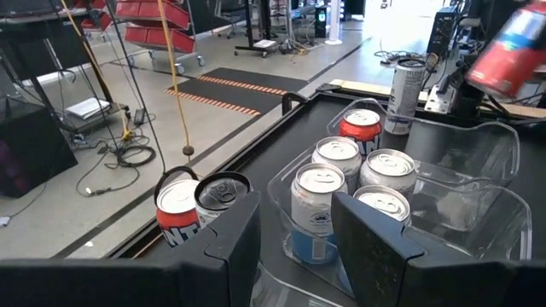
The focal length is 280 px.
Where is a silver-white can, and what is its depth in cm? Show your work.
Location: (336, 150)
Edge pixels: (320, 140), (358, 173)
Size in the image = √((358 − 320)² + (173 − 140)²) = 50 px
Real size ≈ 6.8 cm
Distance = focal length × real size / size in the image = 280 × 6.8 / 50 = 38.1 cm
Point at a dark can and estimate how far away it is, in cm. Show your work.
Location: (224, 188)
Edge pixels: (196, 208), (241, 175)
Size in the image = √((241 − 196)² + (208 − 175)²) = 56 px
Real size ≈ 5.5 cm
Distance = focal length × real size / size in the image = 280 × 5.5 / 56 = 27.5 cm
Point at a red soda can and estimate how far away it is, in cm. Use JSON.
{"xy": [505, 65], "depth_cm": 37.6}
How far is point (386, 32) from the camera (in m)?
4.800
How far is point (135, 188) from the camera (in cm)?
188.1
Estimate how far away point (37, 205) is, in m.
1.806
